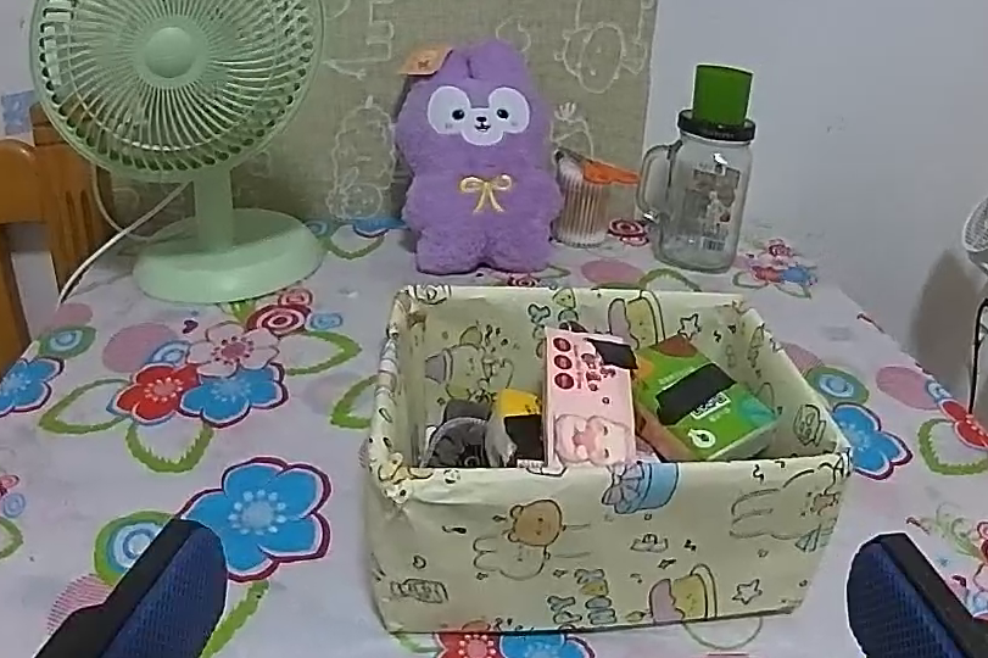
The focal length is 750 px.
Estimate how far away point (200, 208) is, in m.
0.59
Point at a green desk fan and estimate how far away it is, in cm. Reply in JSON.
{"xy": [176, 20], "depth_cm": 42.5}
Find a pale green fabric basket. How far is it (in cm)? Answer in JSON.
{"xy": [657, 541], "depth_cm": 28.7}
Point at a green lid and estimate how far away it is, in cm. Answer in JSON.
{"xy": [718, 85], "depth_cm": 62.2}
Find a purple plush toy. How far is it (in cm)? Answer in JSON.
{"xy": [474, 129], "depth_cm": 63.3}
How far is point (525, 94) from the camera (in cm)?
66.6
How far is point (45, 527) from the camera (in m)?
0.33
